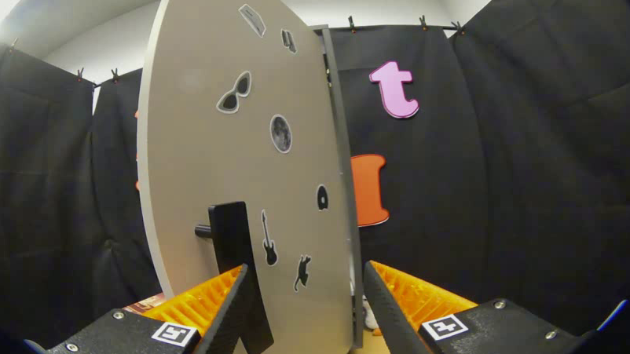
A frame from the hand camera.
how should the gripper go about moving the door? grip the black handle firmly and swing the door slowly instead of pushing on the stickers.
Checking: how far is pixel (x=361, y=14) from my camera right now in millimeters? Close to 1419 mm.
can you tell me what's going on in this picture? a light-coloured door with a black handle and small black-and-white stickers stands in front of the camera. behind it are dark curtains hung with clips, with a pink letter t and an orange shape on them. two orange ridged gripper fingers poke in from the bottom.
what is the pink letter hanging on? the black curtain
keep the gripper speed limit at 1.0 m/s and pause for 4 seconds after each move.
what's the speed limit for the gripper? the gripper speed limit is 1.0 m/s.
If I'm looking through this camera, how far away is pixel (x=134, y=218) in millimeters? It's roughly 958 mm from the lens.
